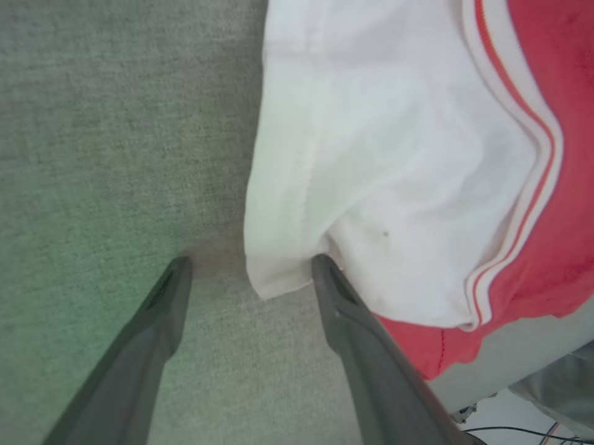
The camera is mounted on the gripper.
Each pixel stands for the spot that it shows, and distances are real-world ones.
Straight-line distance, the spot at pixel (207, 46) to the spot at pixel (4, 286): 4 inches.
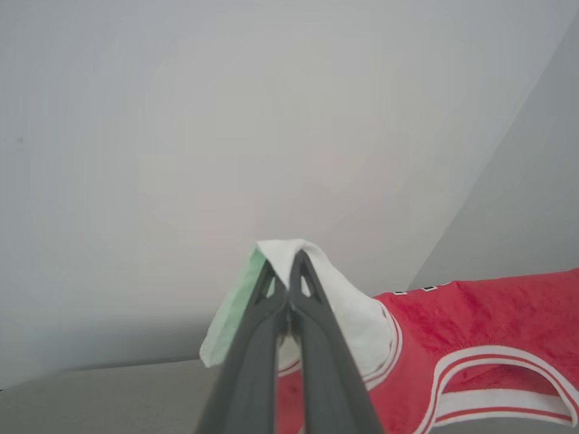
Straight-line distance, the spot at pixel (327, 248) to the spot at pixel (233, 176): 10 inches.
